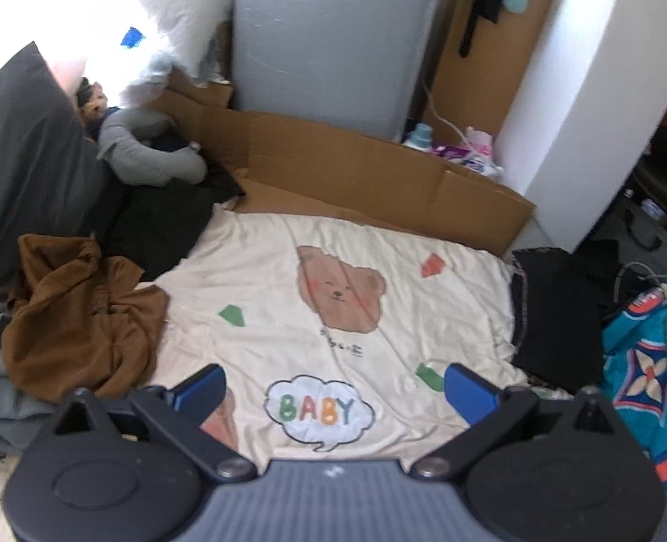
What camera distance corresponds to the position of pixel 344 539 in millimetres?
39

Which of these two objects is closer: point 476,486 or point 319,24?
point 476,486

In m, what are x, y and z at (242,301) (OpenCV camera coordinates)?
(-0.170, 0.056, 0.621)

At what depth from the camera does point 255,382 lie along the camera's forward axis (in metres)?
0.526

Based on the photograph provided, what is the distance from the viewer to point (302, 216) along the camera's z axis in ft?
2.586

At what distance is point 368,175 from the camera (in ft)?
2.554

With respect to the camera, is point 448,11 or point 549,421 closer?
point 549,421

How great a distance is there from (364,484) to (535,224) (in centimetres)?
84.1

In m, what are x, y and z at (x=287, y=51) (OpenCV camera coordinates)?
(-0.102, -0.489, 0.635)

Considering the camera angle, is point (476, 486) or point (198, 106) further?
point (198, 106)

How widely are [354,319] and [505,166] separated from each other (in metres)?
0.596

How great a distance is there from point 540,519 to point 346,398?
524mm

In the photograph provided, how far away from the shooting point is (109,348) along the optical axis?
46.6cm

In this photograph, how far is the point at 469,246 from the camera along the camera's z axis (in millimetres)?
805

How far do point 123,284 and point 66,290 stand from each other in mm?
135

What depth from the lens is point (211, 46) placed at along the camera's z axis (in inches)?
23.99

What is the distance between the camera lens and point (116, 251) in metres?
0.594
